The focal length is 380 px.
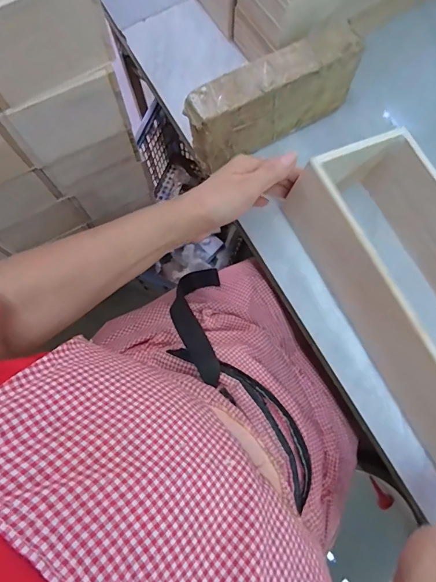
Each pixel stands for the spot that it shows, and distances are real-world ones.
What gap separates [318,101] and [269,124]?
2.76 inches

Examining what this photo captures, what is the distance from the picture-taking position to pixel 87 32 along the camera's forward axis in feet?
1.146

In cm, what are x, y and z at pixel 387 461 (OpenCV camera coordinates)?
(18.8, 18.9, 41.8)

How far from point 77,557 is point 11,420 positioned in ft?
0.211

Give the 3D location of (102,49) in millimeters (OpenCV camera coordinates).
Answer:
(-113, -237, 371)

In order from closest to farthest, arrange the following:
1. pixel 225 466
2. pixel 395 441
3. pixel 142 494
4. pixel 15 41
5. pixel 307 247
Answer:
pixel 142 494 < pixel 225 466 < pixel 15 41 < pixel 395 441 < pixel 307 247

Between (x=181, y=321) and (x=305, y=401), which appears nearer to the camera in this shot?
(x=181, y=321)

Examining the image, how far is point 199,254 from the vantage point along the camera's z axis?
114.4 cm

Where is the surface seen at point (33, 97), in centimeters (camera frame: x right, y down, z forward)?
(-18.2, -19.1, 37.3)

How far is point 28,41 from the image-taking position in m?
0.328

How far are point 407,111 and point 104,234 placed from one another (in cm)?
45.9

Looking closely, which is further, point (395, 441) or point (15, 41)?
point (395, 441)

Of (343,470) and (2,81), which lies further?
(343,470)

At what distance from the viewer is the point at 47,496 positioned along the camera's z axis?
0.155 m

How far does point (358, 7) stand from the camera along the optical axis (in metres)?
0.470

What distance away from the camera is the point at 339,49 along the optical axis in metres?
0.411

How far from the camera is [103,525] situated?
0.533 ft

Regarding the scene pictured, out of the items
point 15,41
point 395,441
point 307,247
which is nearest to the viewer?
point 15,41

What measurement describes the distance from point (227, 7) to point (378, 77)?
23.0cm

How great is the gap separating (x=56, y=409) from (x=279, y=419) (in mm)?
278

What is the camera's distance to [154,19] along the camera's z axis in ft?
1.803

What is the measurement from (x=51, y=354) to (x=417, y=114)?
1.833 ft

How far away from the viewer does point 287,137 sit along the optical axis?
0.496m
